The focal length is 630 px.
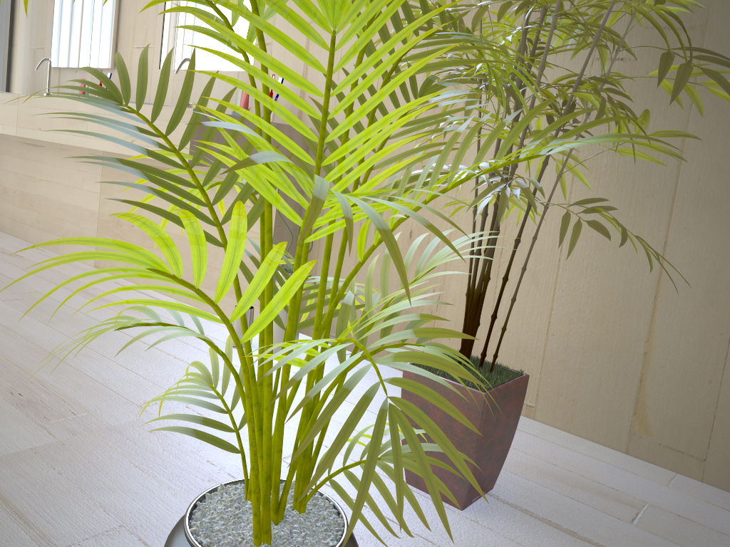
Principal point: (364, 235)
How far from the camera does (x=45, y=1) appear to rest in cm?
362

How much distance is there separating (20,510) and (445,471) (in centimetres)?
79

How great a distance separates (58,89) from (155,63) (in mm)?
931

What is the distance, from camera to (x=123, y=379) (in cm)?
175

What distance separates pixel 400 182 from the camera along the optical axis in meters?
0.85

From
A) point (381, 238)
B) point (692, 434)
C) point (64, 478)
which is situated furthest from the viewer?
point (692, 434)

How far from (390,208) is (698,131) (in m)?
1.24

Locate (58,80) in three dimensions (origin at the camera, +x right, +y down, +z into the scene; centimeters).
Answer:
(-172, -87, 354)

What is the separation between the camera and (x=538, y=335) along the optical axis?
183 cm

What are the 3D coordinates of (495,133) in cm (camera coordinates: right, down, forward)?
(16, -13, 80)

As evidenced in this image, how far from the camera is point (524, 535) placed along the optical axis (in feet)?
4.04

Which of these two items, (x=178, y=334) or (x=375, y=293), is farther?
(x=375, y=293)

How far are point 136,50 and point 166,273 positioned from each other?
2.79m

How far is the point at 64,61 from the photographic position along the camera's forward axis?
11.3 ft

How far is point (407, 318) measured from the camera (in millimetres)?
654

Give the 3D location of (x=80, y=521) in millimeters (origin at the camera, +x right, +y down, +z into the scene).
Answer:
(-494, 498, 1098)

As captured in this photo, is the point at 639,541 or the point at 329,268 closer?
the point at 639,541

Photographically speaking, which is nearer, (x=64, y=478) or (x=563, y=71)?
(x=64, y=478)

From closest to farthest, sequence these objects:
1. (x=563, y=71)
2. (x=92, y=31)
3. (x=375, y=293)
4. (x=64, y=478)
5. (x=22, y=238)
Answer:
(x=375, y=293), (x=64, y=478), (x=563, y=71), (x=92, y=31), (x=22, y=238)

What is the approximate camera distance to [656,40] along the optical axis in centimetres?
162

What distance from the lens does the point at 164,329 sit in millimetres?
745

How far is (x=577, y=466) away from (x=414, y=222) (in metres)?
0.88

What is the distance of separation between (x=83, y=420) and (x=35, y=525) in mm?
418
